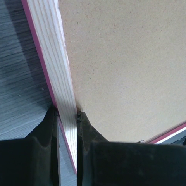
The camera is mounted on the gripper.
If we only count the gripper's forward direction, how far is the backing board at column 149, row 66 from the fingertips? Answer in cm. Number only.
4.1
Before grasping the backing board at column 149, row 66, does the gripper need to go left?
no
